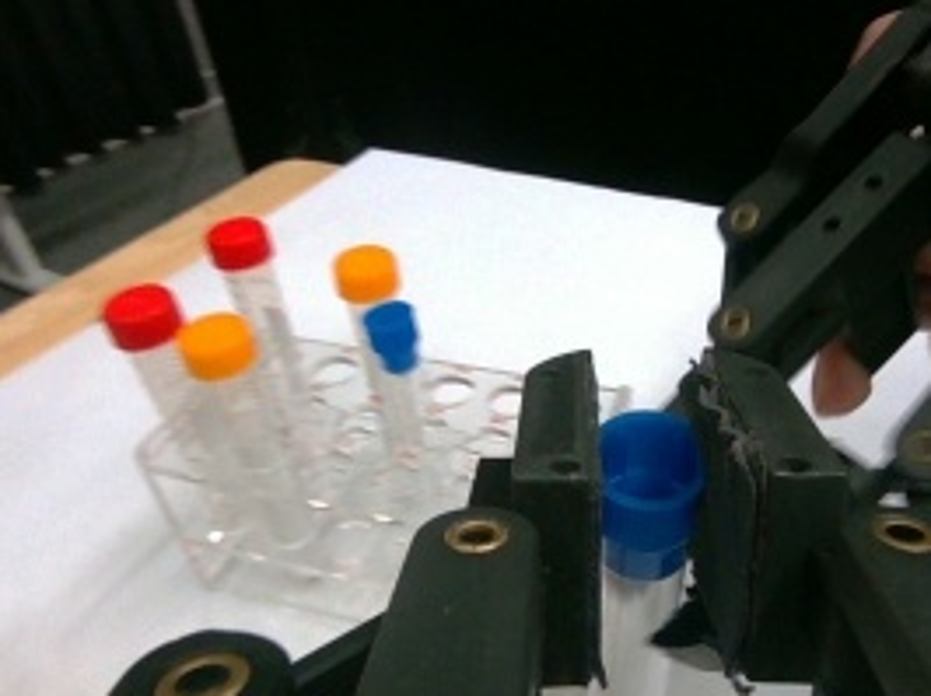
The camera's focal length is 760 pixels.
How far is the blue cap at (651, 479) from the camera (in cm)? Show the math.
Physical size ≈ 2.0 cm
Endpoints: (649, 410), (655, 578)
Apparent size = sqrt((655 - 649)^2 + (578 - 410)^2) = 168 px
Distance from the camera = focal length * physical size / apparent size = 760 * 2.0 / 168 = 9.0 cm
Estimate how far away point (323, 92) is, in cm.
147.5
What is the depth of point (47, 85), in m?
2.033
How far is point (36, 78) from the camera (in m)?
2.003
